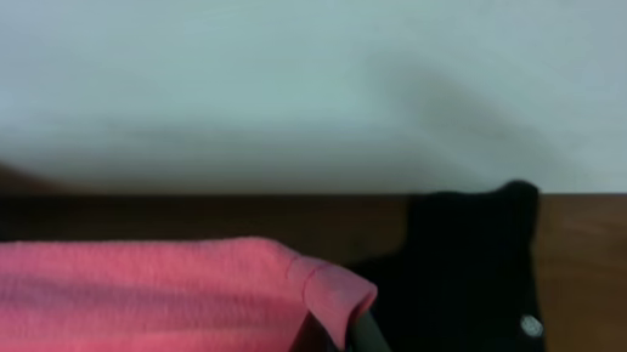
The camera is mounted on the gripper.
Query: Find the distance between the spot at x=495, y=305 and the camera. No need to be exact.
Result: 48 centimeters
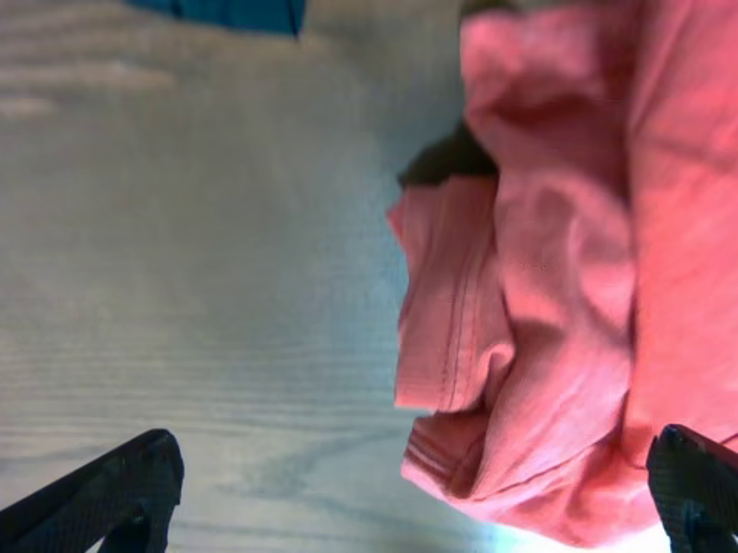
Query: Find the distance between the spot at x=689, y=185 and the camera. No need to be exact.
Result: 13 centimeters
